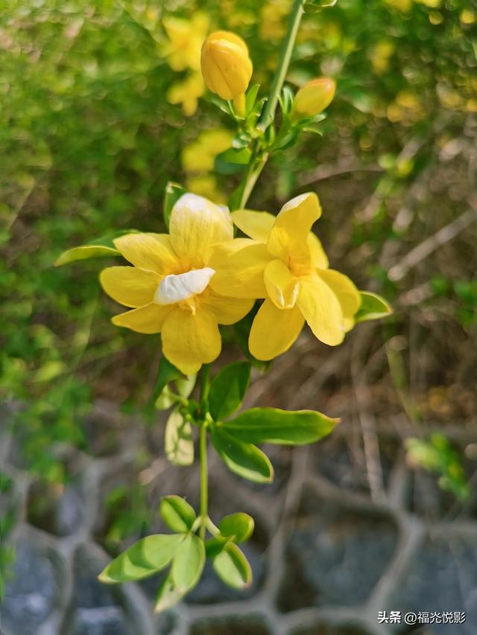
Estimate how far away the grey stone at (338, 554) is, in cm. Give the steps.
Endpoints: (286, 550), (394, 550)
Real span ~ 8.5 cm
Span in the image = 394 - 286 = 108 px
Focal length ~ 670 px
Depth = focal length * real span / span in the image = 670 * 8.5 / 108 = 52.7 cm
